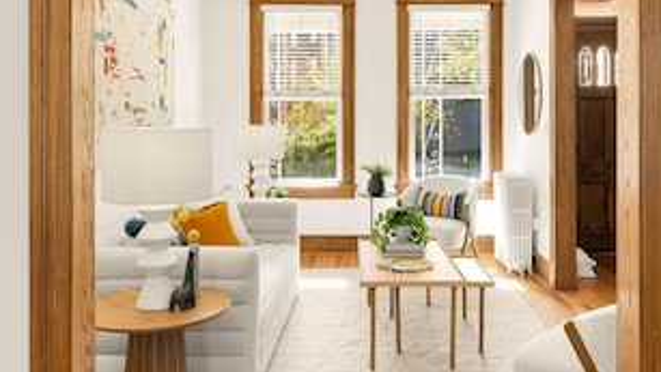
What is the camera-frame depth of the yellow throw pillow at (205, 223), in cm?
409.0
